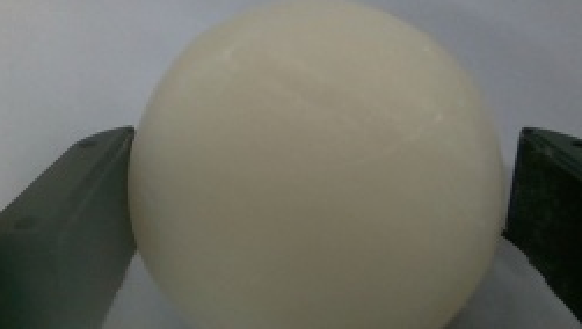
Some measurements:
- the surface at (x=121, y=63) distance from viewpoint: 0.123 m
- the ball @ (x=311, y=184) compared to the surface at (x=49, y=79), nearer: The ball @ (x=311, y=184)
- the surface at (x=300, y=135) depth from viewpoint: 0.072 m
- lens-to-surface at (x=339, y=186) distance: 0.072 m
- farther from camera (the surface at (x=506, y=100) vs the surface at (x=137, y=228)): The surface at (x=506, y=100)
